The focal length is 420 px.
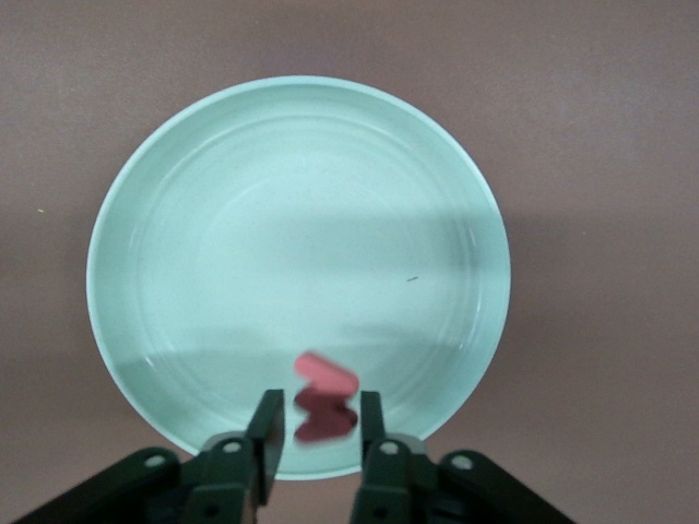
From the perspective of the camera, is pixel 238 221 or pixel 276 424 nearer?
pixel 276 424

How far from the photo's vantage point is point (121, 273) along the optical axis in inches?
7.63

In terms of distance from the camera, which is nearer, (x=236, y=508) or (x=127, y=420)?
(x=236, y=508)

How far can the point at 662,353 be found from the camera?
26.3 cm

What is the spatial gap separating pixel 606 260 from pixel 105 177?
0.273m

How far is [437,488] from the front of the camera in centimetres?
10.8

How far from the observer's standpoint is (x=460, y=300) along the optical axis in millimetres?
227

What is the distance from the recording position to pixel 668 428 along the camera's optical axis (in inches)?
10.91

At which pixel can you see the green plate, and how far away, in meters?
[296, 217], 0.212 meters

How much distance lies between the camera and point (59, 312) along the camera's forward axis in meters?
0.213

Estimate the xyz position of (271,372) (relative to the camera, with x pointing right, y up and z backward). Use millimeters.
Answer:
(-44, -59, -227)

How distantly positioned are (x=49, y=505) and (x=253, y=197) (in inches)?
5.63

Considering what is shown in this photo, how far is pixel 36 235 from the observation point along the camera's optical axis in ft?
0.668

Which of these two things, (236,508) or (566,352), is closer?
(236,508)

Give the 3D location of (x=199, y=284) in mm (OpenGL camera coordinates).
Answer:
(-76, -10, -211)

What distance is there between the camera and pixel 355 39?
20.2 cm

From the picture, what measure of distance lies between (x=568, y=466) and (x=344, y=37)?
11.44 inches

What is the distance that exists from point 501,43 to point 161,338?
22.6cm
